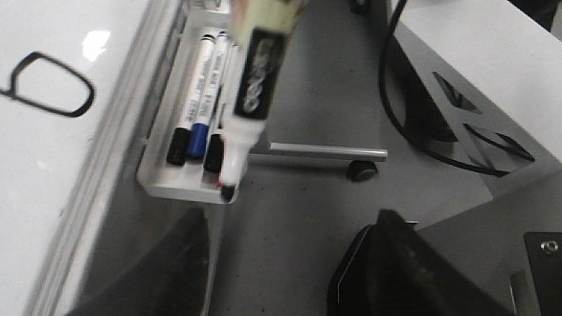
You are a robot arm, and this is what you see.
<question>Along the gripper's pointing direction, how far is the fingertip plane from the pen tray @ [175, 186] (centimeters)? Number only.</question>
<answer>26.3</answer>
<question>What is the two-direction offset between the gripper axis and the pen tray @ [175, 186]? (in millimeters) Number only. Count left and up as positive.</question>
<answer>[94, -134]</answer>
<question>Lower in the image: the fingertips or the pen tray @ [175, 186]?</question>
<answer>the fingertips</answer>
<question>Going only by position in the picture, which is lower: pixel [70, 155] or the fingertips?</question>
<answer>the fingertips</answer>
